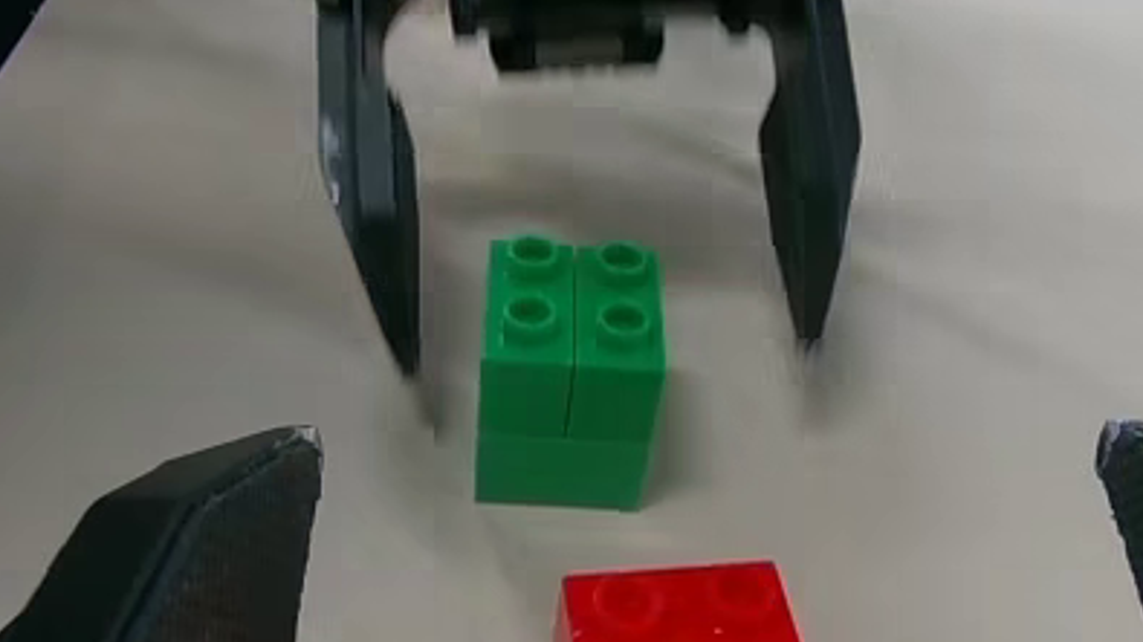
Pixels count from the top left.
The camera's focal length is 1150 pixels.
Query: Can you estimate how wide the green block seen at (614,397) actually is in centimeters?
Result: Roughly 1.5 cm.
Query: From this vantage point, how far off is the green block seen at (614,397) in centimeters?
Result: Roughly 19.6 cm.
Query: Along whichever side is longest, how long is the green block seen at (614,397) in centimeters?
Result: Roughly 3.7 cm.
